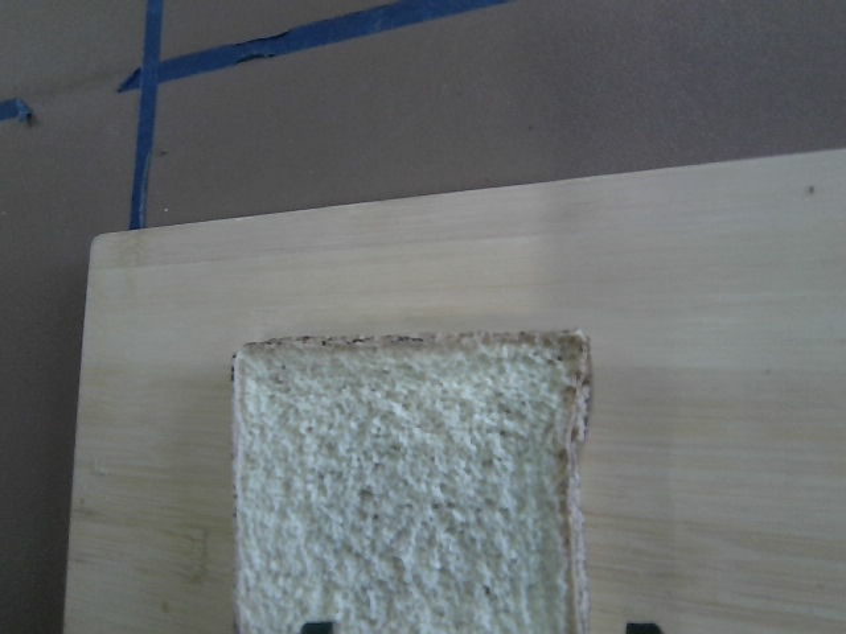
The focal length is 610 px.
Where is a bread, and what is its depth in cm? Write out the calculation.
Location: (439, 544)
Opposite edges: (234, 482), (578, 482)
Size in pixels = 578 − 234 = 344 px
True size ≈ 10.4 cm
Distance = focal length × true size ÷ size in pixels = 610 × 10.4 ÷ 344 = 18.4 cm
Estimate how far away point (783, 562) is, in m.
0.150
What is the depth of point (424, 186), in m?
0.213
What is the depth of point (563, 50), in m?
0.200
